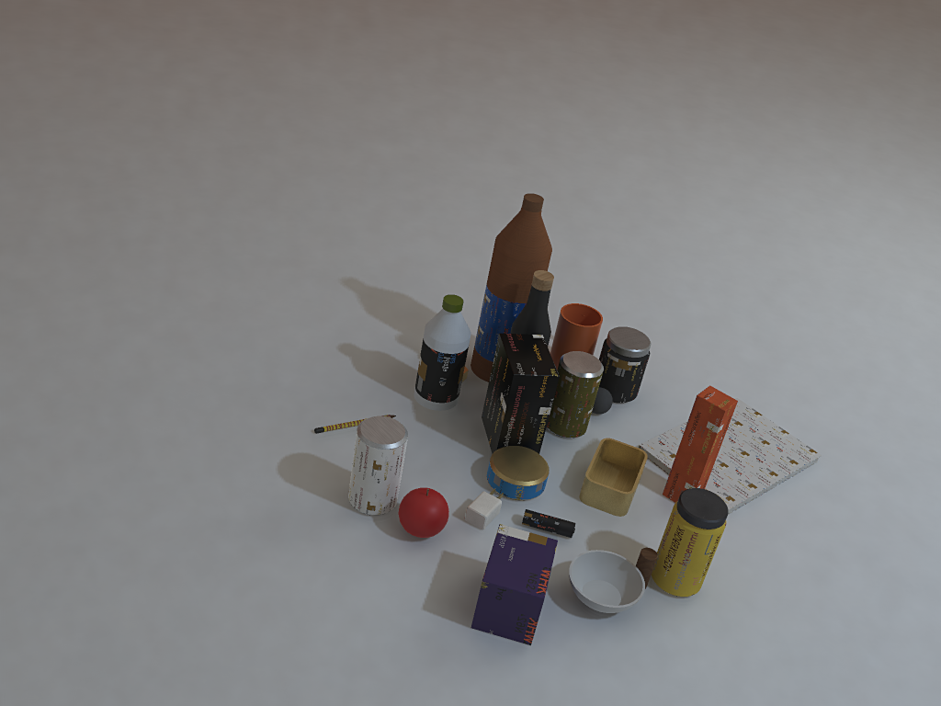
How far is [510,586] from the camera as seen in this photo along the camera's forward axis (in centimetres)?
123.5

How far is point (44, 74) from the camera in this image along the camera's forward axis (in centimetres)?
242.5

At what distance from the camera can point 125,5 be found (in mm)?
2891

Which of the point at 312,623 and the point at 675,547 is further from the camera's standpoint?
the point at 675,547

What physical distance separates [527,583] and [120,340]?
2.557ft

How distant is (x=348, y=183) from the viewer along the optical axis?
2.219m

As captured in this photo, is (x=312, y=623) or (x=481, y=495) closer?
(x=312, y=623)

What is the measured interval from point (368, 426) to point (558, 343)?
1.492ft

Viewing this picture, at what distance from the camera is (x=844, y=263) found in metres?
2.289

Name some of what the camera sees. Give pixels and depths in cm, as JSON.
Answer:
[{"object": "box", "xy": [519, 392], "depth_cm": 148.1}, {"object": "tray", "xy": [613, 477], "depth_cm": 155.6}]

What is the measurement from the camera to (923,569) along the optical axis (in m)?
1.504

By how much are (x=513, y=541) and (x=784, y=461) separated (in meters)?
0.554

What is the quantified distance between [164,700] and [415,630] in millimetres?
295

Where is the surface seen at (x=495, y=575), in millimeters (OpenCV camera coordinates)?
(30, 259, 1247)

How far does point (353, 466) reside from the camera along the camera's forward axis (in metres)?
1.390

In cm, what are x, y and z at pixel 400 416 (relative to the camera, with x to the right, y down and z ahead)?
(-10.5, 9.6, 159.8)

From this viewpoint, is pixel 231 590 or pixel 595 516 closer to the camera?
pixel 231 590

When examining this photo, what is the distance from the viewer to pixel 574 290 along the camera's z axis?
199.9cm
